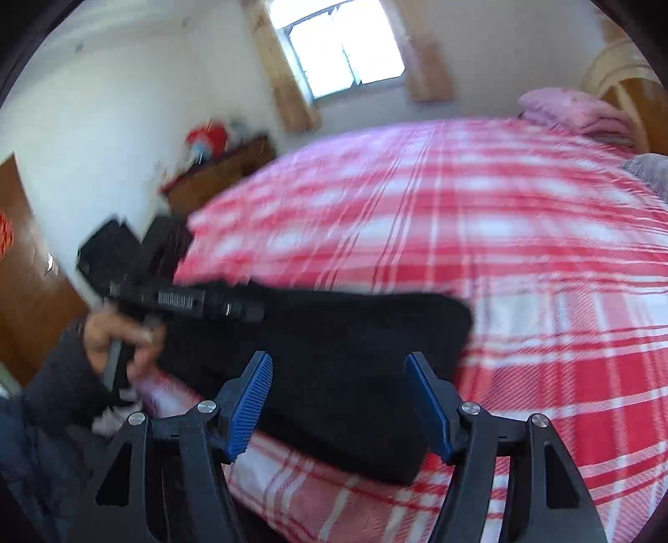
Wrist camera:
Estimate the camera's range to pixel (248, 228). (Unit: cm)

53.2 cm.

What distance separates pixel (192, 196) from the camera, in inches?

71.2 in.

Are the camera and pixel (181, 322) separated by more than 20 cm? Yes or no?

Yes.

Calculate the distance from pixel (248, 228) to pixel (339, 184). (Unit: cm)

23.3 cm.

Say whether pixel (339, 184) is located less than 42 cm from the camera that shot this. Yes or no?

No.

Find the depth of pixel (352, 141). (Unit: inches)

42.0 in.

